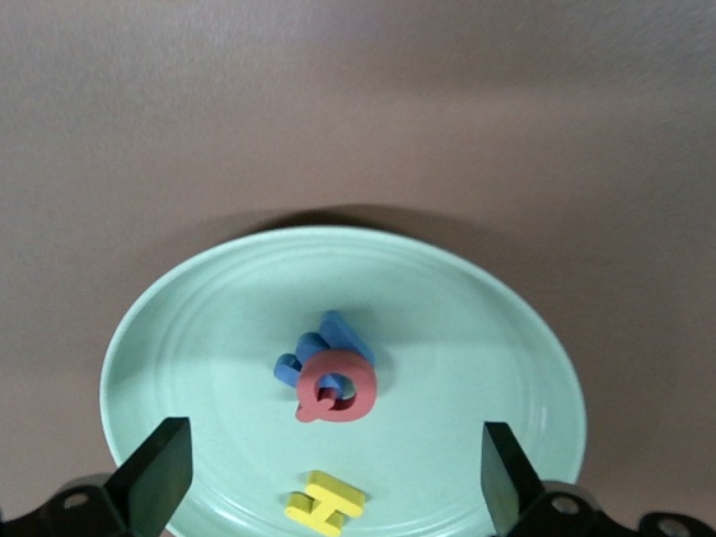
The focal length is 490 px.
I want to know how far the blue letter at pixel (321, 346) is from the camera.
1. 12 centimeters
2. 20 centimeters
3. 7 centimeters
Answer: 2
Give me the depth of the spot at (670, 468).
1. 23 centimeters
2. 11 centimeters
Answer: 1
What's the as-the-crow-flies distance from the spot at (443, 489) to the blue letter at pixel (321, 346)?
1. 3 centimeters
2. 6 centimeters
3. 10 centimeters
Answer: 3
The spot at (670, 468) from the mint green plate at pixel (454, 369), distance?
1. 12 centimeters
2. 6 centimeters
3. 3 centimeters
4. 26 centimeters
Answer: 1
How far apart, point to point, are the spot at (706, 396) and the spot at (422, 316)?
1. 7 centimeters
2. 13 centimeters
Answer: 2
how far between the spot at (686, 499) and the spot at (88, 388)
1. 60 centimeters
2. 42 centimeters
3. 30 centimeters
Answer: 3
